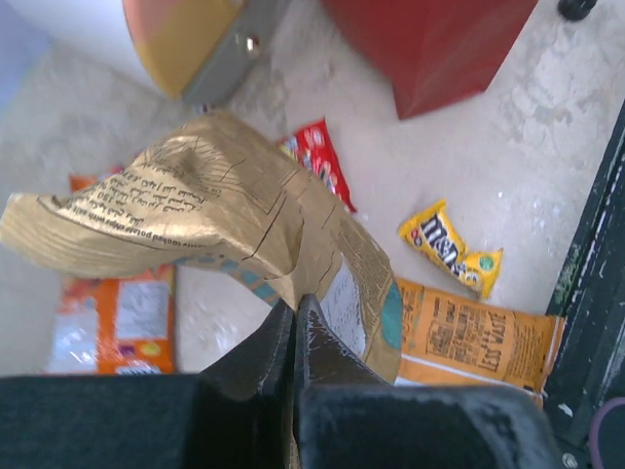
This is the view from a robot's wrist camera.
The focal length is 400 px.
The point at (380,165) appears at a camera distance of 48.4 centimeters.
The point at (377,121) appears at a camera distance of 49.6 centimeters.
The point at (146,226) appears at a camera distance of 12.4 centimeters.
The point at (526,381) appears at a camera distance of 40.0 centimeters.
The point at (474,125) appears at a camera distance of 49.3 centimeters.
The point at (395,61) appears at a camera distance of 39.7 centimeters.
